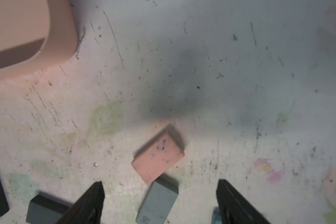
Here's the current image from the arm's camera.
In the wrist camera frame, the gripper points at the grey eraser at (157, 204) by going down.
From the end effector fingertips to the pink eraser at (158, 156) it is 1.5 inches.
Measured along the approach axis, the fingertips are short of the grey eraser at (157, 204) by 0.9 inches.
